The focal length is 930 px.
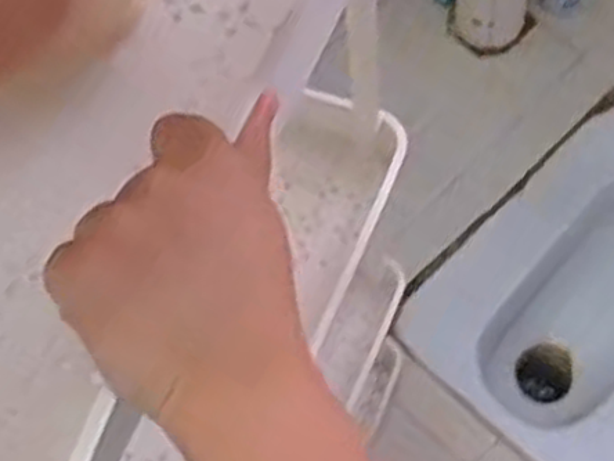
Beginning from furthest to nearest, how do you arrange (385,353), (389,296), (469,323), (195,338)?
(469,323) > (385,353) > (389,296) > (195,338)

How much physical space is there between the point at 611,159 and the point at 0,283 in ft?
3.85

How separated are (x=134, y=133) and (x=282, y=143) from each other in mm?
297

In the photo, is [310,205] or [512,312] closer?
[310,205]

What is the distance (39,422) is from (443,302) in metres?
1.07

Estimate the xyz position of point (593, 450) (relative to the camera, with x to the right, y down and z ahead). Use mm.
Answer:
(378, 290, 1197)

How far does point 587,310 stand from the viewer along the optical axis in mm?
1380

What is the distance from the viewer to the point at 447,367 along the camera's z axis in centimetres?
136.1

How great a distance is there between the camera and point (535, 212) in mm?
1415

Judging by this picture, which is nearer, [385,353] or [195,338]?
[195,338]

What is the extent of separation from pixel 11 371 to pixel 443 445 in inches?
35.20

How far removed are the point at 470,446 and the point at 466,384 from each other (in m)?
0.16

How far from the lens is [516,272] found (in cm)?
140.1

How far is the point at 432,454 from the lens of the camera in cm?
118.7

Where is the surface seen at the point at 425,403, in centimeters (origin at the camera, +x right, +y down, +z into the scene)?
(15.6, 22.7, 121.6)

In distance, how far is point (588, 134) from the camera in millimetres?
1405

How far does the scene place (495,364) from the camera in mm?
1369

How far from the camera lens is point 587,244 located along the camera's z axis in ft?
4.61

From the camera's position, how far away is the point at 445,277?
1.40 metres

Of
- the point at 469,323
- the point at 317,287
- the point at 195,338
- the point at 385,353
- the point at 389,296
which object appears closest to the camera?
the point at 195,338

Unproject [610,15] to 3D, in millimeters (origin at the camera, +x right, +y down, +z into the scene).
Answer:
(468, -332, 1397)

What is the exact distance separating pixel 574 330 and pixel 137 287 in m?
1.18

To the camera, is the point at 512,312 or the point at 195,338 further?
the point at 512,312
